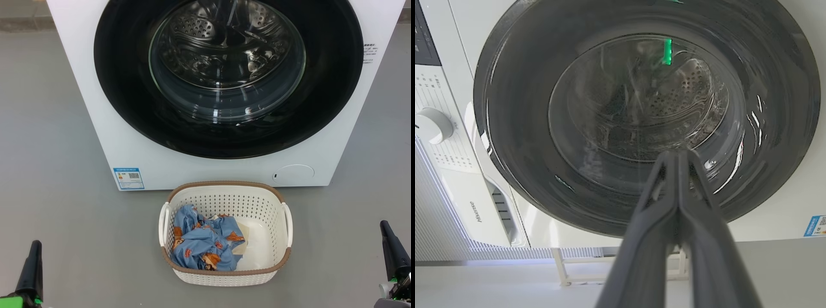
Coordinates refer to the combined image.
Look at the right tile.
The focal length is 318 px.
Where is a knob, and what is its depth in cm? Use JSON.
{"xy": [432, 125], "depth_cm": 44.1}
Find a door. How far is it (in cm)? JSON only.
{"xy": [772, 69], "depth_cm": 39.3}
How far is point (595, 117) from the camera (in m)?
0.485
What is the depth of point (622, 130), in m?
0.509
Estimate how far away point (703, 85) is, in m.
0.476
